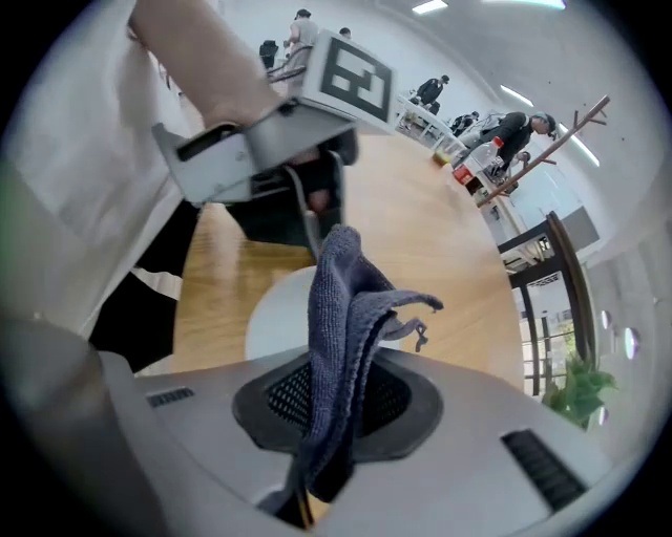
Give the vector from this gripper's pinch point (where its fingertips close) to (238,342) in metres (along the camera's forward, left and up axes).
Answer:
(0.017, 0.086, -0.016)

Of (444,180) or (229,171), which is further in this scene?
(444,180)

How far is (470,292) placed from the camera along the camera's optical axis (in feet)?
0.874

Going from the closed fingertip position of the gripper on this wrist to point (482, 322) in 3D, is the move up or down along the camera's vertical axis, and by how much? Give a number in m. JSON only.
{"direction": "down", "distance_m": 0.059}

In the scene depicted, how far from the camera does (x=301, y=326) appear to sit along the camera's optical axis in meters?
0.148

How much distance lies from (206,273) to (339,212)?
0.475 ft

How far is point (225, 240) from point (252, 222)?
53mm

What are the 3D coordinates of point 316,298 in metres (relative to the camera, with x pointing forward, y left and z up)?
(0.083, 0.012, -0.016)

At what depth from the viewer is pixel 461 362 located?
19.8 cm

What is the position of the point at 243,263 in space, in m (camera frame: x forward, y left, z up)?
(0.151, 0.101, 0.004)

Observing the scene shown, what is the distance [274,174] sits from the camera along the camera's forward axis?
12.4 centimetres

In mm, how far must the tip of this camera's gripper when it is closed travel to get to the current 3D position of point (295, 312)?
56

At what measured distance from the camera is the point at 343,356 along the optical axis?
7.7 cm

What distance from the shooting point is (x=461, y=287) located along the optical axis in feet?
0.848

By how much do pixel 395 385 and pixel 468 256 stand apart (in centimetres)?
38.0

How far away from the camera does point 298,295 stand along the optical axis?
15.3cm

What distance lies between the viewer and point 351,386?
0.236ft

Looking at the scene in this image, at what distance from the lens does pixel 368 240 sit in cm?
21.9

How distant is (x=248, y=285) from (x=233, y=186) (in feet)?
0.318

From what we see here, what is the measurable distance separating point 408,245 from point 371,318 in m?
0.198

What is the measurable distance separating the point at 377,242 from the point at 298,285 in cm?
12.9

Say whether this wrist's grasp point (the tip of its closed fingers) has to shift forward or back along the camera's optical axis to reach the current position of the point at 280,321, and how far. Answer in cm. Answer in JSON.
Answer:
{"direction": "forward", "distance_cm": 3.3}

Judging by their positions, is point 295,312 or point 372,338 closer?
point 372,338

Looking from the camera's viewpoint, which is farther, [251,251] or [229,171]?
[251,251]

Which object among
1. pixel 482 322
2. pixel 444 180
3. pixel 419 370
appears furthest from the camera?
pixel 444 180

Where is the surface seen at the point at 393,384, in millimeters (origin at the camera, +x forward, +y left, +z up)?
(63, -25, -55)

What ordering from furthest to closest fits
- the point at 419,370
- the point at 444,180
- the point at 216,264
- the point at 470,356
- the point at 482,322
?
the point at 444,180 > the point at 482,322 > the point at 470,356 > the point at 216,264 > the point at 419,370
